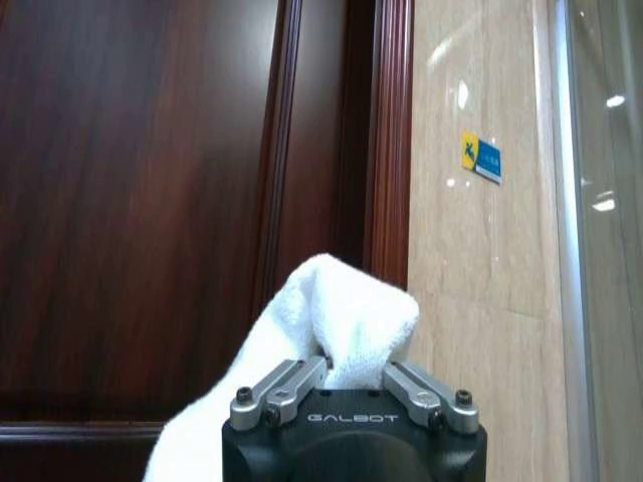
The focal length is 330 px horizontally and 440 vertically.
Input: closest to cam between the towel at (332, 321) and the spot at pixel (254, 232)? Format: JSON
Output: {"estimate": "towel at (332, 321)"}
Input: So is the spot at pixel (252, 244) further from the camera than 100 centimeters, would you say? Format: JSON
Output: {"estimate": false}
